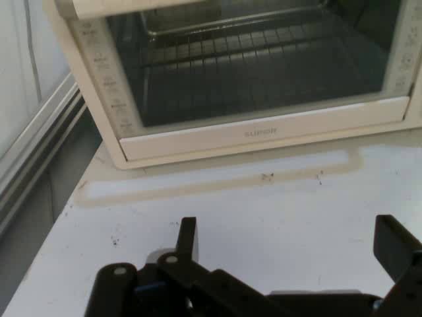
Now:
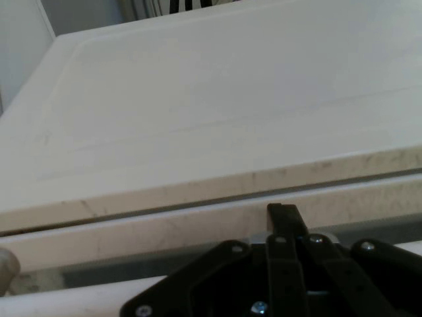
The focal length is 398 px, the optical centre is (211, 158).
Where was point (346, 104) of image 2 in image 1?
out of view
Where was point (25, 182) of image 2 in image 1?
out of view
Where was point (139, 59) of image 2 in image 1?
out of view
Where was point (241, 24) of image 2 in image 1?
out of view
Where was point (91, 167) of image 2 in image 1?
out of view
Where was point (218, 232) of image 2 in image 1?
out of view
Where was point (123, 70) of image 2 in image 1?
out of view
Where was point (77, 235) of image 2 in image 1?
out of view
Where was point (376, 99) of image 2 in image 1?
out of view
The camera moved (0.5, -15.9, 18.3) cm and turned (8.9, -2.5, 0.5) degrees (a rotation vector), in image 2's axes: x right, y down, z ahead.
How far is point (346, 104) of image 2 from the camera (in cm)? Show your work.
Same point in image 1: out of view, so can't triangulate
Depth by eye ~ 26.0 cm
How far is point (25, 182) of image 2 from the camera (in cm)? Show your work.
Same point in image 1: out of view, so can't triangulate
Depth by eye ~ 24.8 cm
